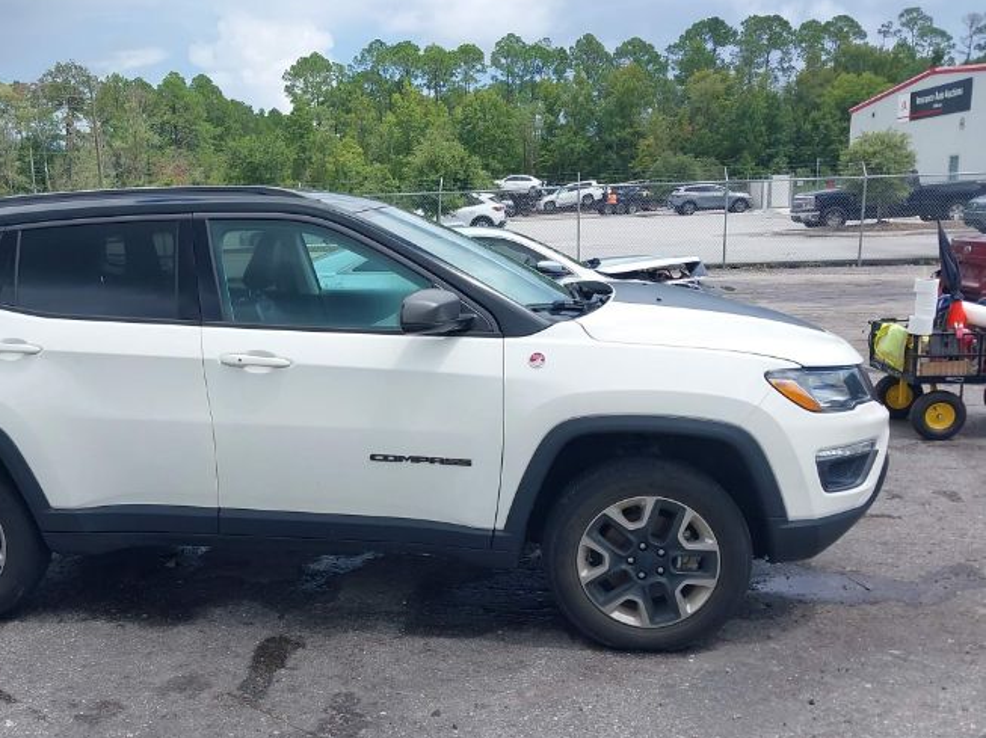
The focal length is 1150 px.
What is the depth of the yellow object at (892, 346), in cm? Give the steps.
Opposite edges: (893, 322), (893, 370)
Real size ≈ 34.1 cm
Apparent size = 370 - 322 = 48 px
Depth = focal length * real size / apparent size = 1150 * 34.1 / 48 = 817.0 cm
